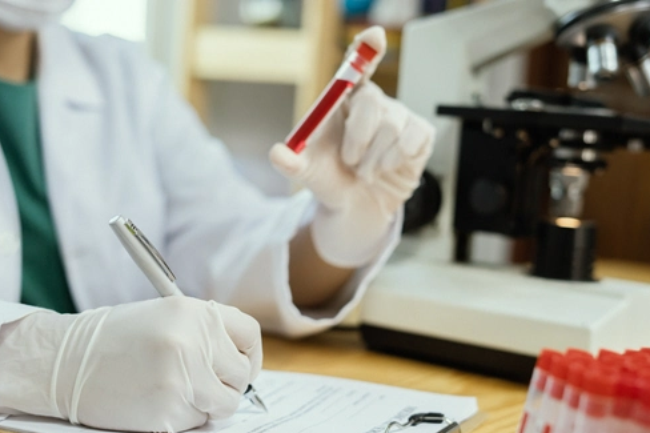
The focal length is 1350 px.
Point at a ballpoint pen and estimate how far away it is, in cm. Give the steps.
Pixel: (157, 272)
Edges: (115, 217), (265, 411)
Span in the image = sqrt((265 - 115)^2 + (411 - 217)^2) = 245 px
Physical span: about 13.6 cm
Distance = focal length * physical span / span in the image = 1350 * 13.6 / 245 = 74.9 cm
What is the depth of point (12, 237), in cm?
101.3
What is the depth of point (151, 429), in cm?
73.2
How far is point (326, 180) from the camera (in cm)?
95.9
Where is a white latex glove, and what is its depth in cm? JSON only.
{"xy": [128, 365], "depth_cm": 72.9}
